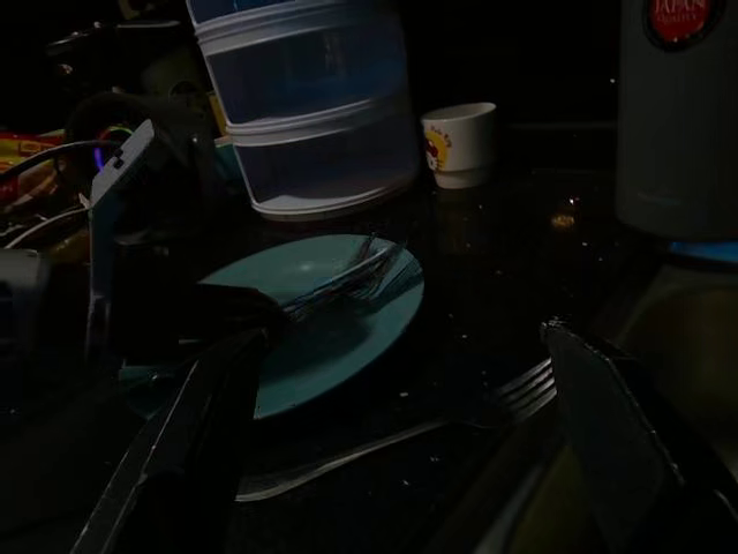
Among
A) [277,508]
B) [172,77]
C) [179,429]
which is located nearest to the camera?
[179,429]

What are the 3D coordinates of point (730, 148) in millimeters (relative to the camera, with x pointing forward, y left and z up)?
(299, -236, 78)

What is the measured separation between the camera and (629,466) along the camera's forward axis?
0.242ft

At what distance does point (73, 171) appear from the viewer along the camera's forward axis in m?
0.547

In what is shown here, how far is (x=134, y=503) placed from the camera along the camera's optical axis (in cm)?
6.1

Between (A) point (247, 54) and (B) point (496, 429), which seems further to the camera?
(A) point (247, 54)

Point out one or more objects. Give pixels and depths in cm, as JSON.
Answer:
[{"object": "fork", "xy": [460, 420], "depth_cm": 23.5}]

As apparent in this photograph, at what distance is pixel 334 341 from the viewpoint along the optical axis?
0.305 metres

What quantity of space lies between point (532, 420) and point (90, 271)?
9.49 inches

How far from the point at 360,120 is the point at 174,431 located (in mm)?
466

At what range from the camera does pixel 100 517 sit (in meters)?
0.061

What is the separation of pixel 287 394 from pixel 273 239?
11.19 inches

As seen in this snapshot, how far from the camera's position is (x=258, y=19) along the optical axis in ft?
1.417

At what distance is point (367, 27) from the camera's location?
0.490m

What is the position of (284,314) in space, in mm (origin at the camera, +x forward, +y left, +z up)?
(319, 58, -32)

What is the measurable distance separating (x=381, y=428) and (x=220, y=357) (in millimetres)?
170

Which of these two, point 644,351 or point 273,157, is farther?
point 273,157

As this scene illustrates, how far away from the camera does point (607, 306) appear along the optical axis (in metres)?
0.310
